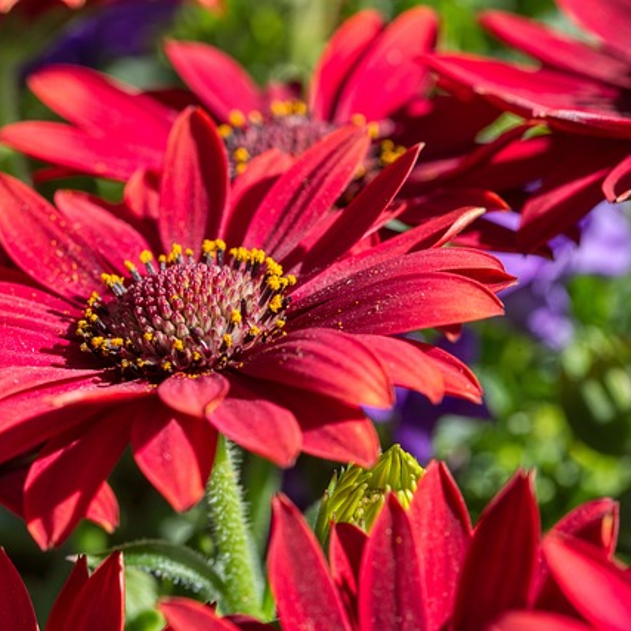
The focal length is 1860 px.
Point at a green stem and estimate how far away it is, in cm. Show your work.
Position in the image: (234, 535)
Opposite edges: (220, 438), (247, 614)
Apparent size = sqrt((247 - 220)^2 + (614 - 438)^2) = 178 px
Physical size: about 1.5 cm
Distance from the camera = focal length * physical size / apparent size = 1860 * 1.5 / 178 = 15.7 cm
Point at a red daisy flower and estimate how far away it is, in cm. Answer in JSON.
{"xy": [194, 327], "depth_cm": 16.1}
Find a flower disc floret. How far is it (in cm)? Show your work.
Position in the image: (186, 311)
Opposite edges: (80, 339), (294, 281)
Apparent size = sqrt((294 - 80)^2 + (339 - 281)^2) = 222 px
Physical size: about 1.9 cm
Distance from the camera = focal length * physical size / apparent size = 1860 * 1.9 / 222 = 15.9 cm
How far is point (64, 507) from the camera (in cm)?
14.1
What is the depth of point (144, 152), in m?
0.182
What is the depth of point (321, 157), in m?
0.165
